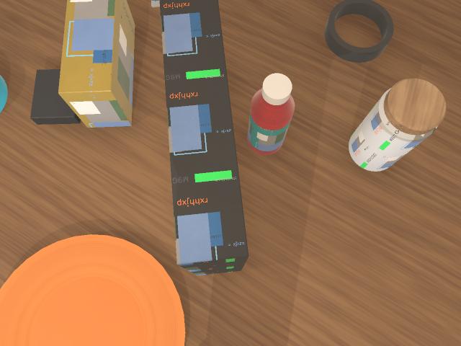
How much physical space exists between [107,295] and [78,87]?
24.6 centimetres

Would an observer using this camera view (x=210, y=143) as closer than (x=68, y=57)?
Yes

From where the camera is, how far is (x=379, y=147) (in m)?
0.446

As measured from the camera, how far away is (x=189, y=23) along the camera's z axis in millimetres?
353

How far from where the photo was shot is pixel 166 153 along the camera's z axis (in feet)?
1.722

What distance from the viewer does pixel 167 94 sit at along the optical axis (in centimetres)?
33.2

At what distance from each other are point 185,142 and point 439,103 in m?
0.266

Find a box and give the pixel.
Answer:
(202, 140)

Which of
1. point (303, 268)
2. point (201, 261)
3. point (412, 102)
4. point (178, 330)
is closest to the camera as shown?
point (201, 261)

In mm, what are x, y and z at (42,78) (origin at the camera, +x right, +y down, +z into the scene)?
(-257, -128, 533)

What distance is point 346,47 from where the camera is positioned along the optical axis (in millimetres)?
546

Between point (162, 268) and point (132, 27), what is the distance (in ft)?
1.128

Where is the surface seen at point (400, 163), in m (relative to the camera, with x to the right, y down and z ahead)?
(0.228, -0.012, 0.521)

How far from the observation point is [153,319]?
0.455m

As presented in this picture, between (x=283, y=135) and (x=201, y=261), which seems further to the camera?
(x=283, y=135)

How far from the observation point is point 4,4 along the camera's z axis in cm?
59.5

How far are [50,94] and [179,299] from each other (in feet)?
1.052

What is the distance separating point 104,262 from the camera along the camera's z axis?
473mm
